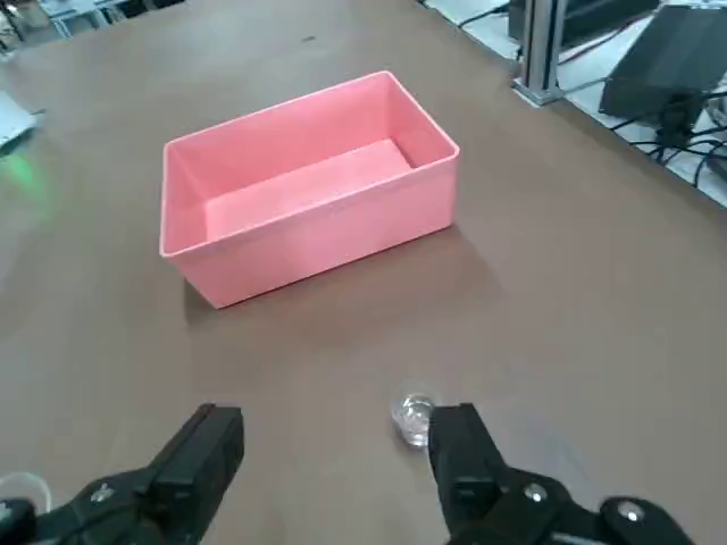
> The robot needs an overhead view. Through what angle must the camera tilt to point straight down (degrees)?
about 43 degrees
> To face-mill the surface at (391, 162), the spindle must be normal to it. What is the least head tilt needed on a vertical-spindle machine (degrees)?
about 1 degree
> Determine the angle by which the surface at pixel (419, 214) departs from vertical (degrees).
about 6 degrees
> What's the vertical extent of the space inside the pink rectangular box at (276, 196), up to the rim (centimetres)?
about 10.0 centimeters
